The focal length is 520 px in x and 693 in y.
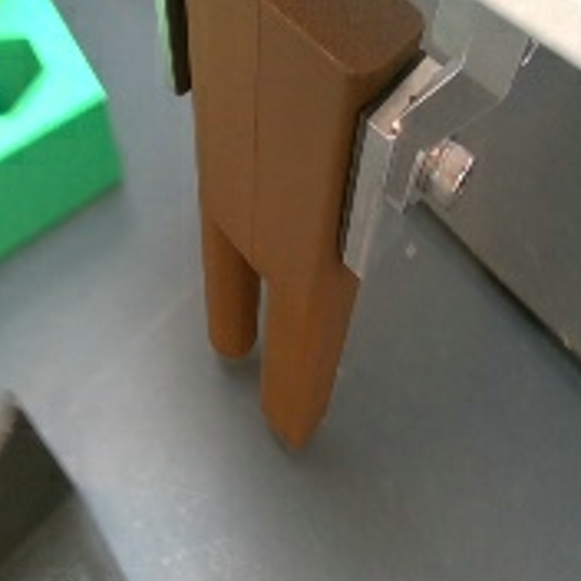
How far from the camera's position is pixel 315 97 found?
10.8 cm

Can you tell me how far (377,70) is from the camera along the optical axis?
0.328 feet

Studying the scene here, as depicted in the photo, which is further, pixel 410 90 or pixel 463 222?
pixel 463 222

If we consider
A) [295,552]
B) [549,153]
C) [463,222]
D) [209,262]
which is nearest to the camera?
[209,262]

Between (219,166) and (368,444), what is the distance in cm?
13.3

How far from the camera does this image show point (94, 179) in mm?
280

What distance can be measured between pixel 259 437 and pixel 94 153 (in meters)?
0.144

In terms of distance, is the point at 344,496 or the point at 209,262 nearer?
the point at 209,262

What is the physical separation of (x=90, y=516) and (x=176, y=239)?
115 mm

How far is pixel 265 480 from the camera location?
233mm

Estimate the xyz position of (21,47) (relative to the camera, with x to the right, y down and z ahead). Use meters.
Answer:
(-0.152, -0.103, 0.273)

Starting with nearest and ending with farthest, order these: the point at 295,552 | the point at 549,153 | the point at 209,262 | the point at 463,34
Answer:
the point at 463,34 → the point at 209,262 → the point at 295,552 → the point at 549,153

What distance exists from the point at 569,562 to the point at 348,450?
9.6cm

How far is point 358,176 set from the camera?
0.115m

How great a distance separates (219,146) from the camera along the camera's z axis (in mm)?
148

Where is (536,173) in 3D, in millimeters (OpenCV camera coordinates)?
(122, -44, 263)

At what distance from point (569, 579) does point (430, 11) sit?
8.47 inches

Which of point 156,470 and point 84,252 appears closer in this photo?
point 156,470

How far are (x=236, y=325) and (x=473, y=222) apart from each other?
0.139m

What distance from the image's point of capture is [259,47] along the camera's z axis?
114mm

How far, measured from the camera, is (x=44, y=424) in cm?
23.5

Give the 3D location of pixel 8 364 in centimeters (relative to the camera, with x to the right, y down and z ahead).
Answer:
(-13.9, 2.8, 24.5)

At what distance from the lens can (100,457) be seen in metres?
0.231
